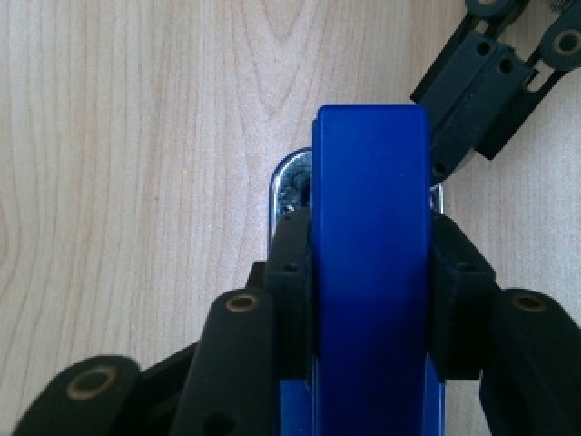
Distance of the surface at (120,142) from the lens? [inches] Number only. 5.8
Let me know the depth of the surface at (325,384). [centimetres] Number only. 7.2
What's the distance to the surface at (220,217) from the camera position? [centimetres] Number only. 14.2
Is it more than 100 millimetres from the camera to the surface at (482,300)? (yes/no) no
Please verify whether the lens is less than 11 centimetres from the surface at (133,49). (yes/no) no
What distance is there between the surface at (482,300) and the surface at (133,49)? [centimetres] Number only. 14.7
